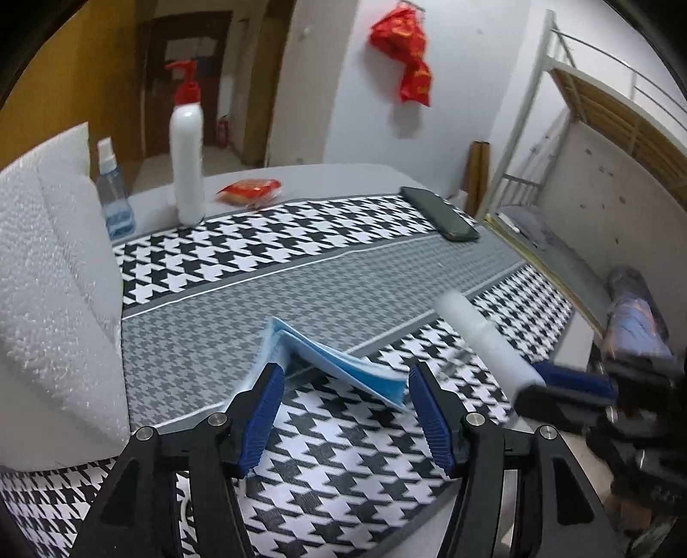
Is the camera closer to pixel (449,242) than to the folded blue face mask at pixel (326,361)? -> no
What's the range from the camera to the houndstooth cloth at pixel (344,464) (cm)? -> Depth: 14.0 cm.
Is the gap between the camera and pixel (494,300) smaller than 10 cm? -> no
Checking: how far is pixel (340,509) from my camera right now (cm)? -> Maybe 11.8 cm.
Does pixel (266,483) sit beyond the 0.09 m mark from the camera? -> yes
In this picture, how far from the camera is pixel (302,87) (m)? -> 1.214 m or so.
